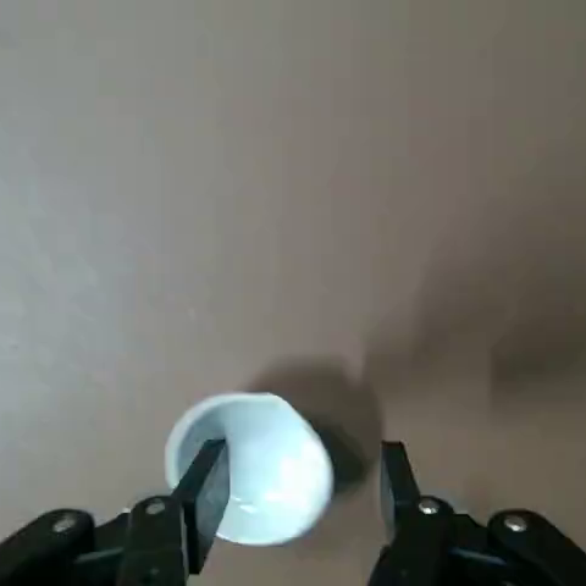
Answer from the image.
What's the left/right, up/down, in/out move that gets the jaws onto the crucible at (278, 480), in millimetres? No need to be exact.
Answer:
Shift 14 mm left, 29 mm down and 41 mm forward.
